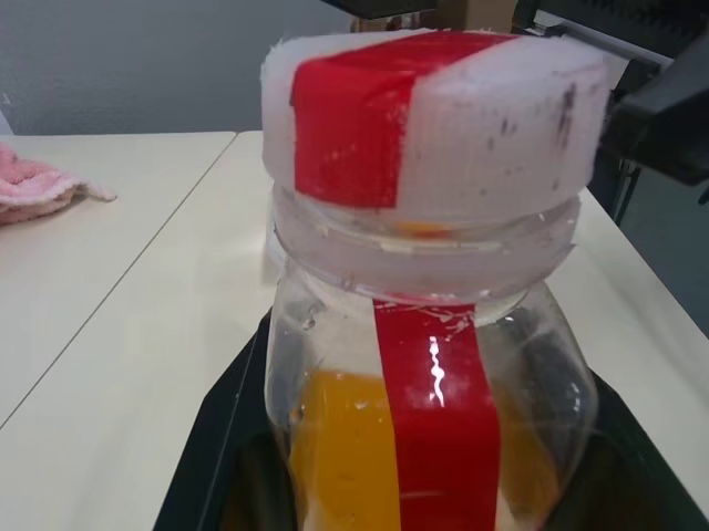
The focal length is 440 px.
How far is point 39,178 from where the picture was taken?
1.569ft

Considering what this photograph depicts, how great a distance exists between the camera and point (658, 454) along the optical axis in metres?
0.06

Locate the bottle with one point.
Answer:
(427, 364)

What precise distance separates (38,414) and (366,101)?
0.30 metres

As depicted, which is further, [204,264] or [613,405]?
[204,264]

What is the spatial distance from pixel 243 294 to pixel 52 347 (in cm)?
13.5

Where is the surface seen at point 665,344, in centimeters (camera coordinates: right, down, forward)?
(19.8, 5.1, 28.0)

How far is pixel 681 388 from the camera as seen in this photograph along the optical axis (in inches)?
9.95

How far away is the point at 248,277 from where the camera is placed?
357 millimetres

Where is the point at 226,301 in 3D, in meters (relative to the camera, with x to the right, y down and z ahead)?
(-0.099, 0.027, 0.334)

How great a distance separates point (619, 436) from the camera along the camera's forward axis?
6.3 centimetres

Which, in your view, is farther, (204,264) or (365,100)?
(204,264)

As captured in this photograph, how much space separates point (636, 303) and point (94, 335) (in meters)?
0.39

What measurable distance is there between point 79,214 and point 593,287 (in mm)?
495

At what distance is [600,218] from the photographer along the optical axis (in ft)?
1.34

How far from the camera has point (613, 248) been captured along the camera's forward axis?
1.207ft

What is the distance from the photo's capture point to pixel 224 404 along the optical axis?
0.07 m
